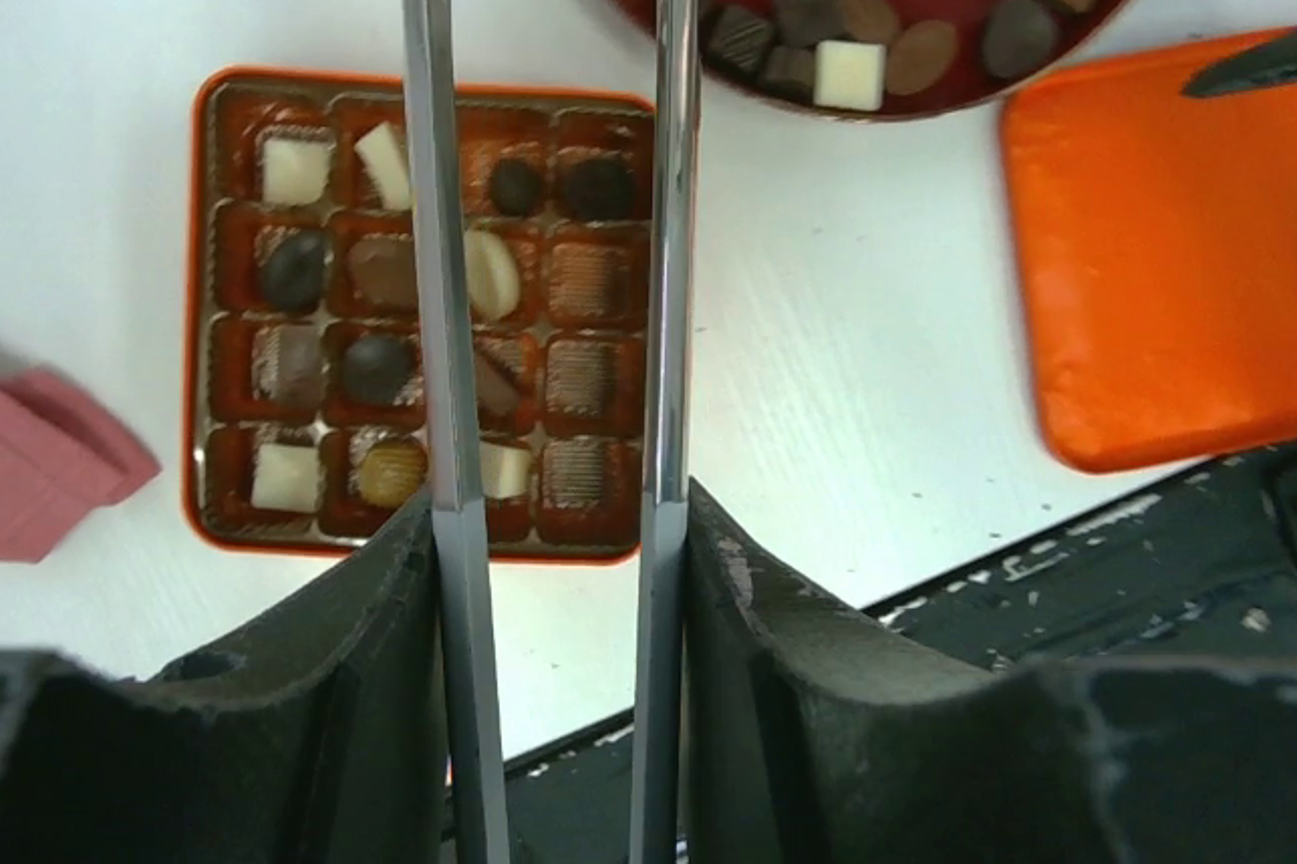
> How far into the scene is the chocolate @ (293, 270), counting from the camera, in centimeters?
35cm
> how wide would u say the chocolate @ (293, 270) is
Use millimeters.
25mm
